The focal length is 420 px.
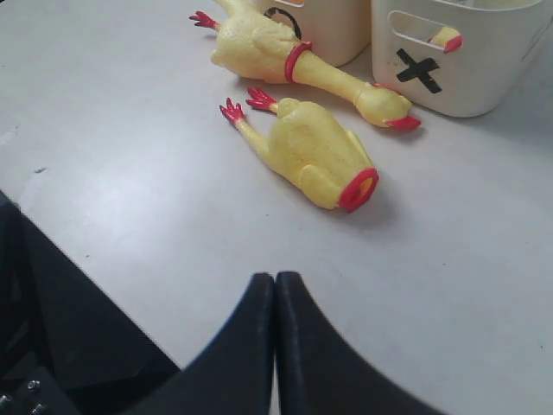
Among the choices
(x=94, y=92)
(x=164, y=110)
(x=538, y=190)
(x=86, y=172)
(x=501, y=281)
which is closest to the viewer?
(x=501, y=281)

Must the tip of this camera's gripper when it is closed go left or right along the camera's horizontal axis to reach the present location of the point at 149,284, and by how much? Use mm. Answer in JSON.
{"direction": "left", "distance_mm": 121}

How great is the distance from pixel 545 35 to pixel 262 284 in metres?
0.578

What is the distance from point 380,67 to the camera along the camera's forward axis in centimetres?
50.0

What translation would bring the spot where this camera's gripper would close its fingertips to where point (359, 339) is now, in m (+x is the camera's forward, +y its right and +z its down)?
(0.241, 0.073, 0.094)

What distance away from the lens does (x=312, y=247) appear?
1.371 ft

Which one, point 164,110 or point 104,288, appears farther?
point 164,110

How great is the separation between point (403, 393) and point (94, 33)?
2.530 ft

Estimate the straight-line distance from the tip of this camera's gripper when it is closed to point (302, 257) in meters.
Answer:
0.296

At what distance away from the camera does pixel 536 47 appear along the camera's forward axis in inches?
19.42

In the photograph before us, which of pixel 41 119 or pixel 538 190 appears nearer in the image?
pixel 538 190

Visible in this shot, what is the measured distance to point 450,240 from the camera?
0.402 metres

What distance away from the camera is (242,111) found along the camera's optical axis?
54.5 centimetres

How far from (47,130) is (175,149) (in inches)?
7.59

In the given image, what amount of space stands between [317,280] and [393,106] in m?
0.212

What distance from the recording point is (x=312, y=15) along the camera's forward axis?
19.88 inches

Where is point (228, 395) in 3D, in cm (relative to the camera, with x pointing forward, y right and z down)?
(6.3, -0.7, 3.0)

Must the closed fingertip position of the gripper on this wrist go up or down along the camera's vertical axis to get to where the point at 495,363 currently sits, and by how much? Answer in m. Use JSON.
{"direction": "down", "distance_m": 0.104}

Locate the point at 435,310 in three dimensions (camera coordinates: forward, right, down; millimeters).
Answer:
(367, 137, 103)

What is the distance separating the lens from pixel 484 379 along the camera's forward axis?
1.089 feet

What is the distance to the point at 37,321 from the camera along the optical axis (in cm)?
53.9

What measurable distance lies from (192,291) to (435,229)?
241 millimetres

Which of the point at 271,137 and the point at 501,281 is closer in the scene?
the point at 501,281

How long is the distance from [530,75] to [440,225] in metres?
0.243

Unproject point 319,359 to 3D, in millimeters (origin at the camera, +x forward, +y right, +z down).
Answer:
(74, 8, 29)

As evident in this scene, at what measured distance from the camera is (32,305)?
1.739ft

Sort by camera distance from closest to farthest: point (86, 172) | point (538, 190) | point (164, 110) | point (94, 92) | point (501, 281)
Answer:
point (501, 281)
point (538, 190)
point (86, 172)
point (164, 110)
point (94, 92)
